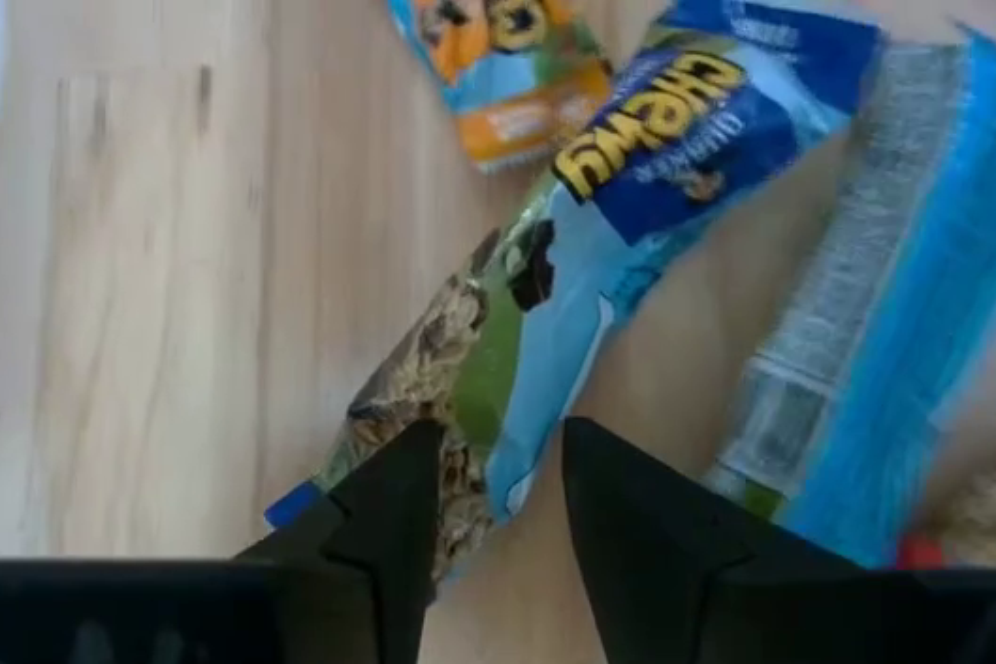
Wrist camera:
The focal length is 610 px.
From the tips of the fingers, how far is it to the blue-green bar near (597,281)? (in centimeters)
3.5
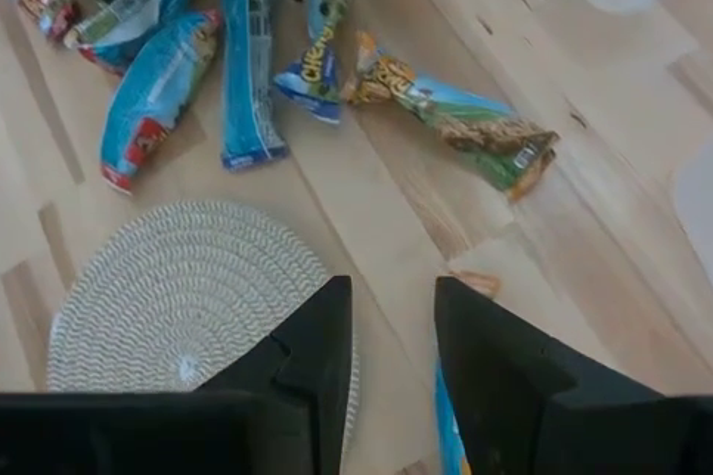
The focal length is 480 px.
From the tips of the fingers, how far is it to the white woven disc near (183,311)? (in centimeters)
21.1
